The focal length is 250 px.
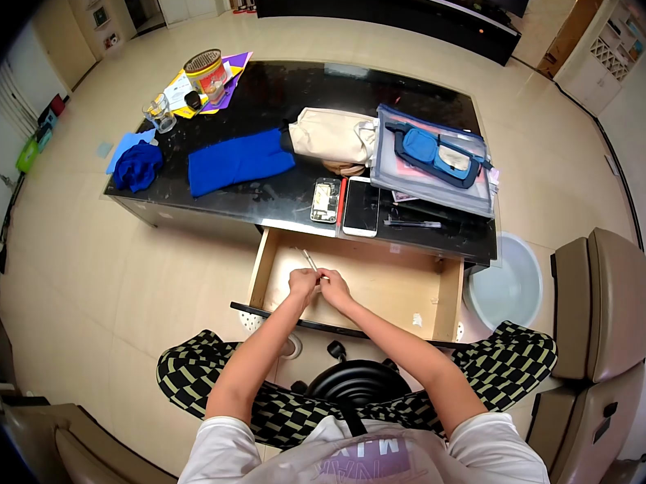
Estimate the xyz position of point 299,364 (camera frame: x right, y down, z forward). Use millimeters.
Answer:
(-84, 418, 791)

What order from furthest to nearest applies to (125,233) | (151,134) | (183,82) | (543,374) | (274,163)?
(125,233), (183,82), (151,134), (274,163), (543,374)

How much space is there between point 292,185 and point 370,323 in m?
0.365

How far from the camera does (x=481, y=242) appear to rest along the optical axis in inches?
21.74

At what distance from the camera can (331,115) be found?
600 mm

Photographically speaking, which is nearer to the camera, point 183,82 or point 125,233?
point 183,82

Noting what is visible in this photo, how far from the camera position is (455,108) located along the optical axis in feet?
2.290

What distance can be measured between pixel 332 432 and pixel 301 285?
30.9cm

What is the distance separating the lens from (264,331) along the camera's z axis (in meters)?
0.408

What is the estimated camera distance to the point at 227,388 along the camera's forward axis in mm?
320

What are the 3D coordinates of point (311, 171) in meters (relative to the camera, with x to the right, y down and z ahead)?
(-0.030, -0.175, 0.609)

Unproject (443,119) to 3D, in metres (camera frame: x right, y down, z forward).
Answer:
(0.373, -0.391, 0.663)

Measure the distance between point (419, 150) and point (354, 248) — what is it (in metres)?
0.347

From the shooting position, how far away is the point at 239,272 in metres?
0.862

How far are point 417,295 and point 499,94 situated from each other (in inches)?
69.11

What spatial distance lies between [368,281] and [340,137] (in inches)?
16.34

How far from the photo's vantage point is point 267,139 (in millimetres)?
635

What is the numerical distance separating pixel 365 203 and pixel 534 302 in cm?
77.0

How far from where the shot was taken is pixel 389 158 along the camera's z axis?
55.8 centimetres

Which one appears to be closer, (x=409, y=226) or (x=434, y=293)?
(x=409, y=226)

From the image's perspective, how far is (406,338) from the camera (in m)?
0.401

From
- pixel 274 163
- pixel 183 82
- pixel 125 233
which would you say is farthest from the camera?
pixel 125 233
